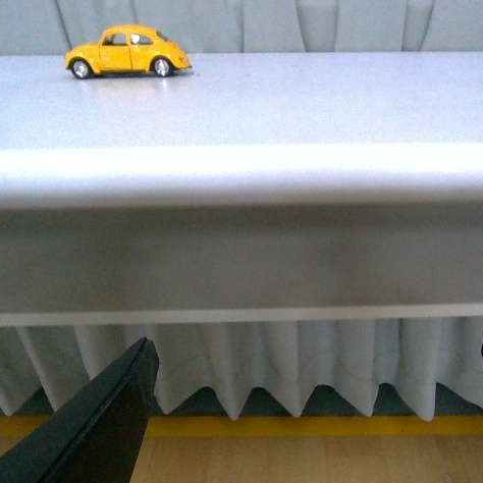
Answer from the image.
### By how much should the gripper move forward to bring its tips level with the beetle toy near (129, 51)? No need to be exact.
Estimated 34 cm.

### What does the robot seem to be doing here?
Possibly approaching a toy car

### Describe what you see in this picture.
A small yellow toy car sits on a white surface, with pale curtain-like fabric behind it and a dark gripper finger at the lower left.

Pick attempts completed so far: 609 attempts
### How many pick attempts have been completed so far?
609 attempts have been completed so far.

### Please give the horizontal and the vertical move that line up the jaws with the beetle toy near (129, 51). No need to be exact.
Translate 14 cm left and 4 cm up.

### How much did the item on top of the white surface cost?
Can't tell from the photo

